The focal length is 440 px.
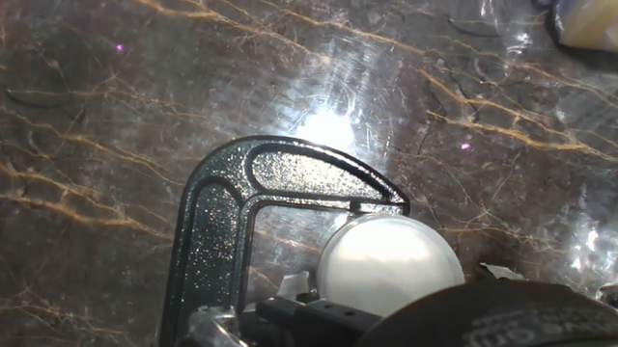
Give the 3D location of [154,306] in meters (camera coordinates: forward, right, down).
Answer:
(0.277, -0.102, 0.083)

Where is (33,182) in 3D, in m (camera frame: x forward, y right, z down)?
(0.283, -0.182, 0.004)

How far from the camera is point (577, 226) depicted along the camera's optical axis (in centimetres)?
28.3

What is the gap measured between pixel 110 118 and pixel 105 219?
6.6cm

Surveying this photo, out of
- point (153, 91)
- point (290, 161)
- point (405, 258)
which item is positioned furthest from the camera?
point (153, 91)

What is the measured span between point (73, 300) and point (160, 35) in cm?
18.0

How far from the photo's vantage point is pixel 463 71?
0.29 m

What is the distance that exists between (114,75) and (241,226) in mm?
132

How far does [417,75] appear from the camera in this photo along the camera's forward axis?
0.29 metres

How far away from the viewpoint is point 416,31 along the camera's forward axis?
0.29 meters

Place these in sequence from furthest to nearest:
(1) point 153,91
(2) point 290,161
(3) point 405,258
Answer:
(1) point 153,91, (2) point 290,161, (3) point 405,258

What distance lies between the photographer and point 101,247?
28.0 cm

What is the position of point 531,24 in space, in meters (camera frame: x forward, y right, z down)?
(0.294, 0.145, -0.102)

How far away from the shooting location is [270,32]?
292mm

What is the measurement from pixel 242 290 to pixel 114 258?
8.7 cm

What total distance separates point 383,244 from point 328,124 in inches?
4.30

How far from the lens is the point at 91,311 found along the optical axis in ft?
0.91

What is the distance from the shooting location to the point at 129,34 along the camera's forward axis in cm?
29.2

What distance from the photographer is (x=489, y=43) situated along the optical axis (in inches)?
11.51

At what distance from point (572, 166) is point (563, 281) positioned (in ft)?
0.24

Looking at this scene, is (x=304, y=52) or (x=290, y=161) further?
(x=304, y=52)
